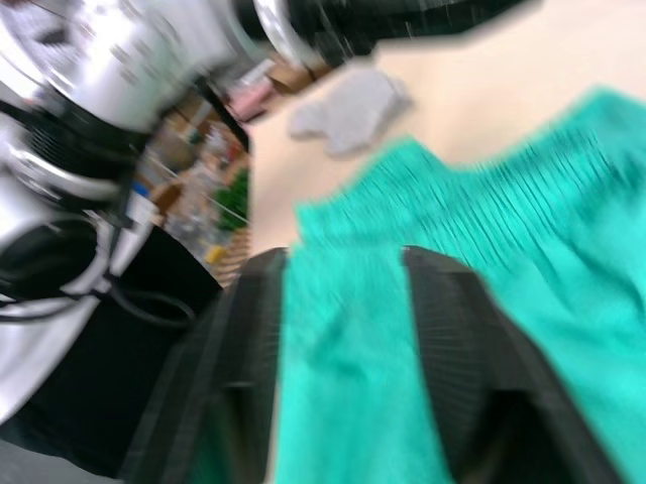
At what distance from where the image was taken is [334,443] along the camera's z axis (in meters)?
0.180

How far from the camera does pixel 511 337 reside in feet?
0.215

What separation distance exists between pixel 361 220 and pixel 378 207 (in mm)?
14

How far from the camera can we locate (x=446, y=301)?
0.241 feet

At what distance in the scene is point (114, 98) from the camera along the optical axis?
0.223 metres

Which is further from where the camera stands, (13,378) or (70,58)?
(13,378)

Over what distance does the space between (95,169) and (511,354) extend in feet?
0.839

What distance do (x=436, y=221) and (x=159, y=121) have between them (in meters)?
0.187

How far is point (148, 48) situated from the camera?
212 mm

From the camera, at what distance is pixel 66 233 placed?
0.241 meters

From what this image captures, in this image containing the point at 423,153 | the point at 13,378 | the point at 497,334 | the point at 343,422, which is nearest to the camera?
the point at 497,334

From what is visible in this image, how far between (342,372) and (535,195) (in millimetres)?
131

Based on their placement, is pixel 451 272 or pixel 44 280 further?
pixel 44 280

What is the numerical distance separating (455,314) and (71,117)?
241 millimetres

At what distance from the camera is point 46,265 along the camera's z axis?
0.783 ft

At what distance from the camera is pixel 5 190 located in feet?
0.741

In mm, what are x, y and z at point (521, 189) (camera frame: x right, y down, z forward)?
(102, -26, 201)

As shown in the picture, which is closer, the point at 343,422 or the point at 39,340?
the point at 343,422

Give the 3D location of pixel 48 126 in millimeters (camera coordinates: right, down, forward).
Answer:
(-156, -64, 221)

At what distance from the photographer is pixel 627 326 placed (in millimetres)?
147

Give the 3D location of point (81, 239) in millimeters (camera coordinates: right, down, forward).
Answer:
(-156, 0, 252)

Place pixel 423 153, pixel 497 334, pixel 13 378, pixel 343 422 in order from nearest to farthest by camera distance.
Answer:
pixel 497 334 < pixel 343 422 < pixel 423 153 < pixel 13 378

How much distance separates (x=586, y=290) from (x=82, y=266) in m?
0.289
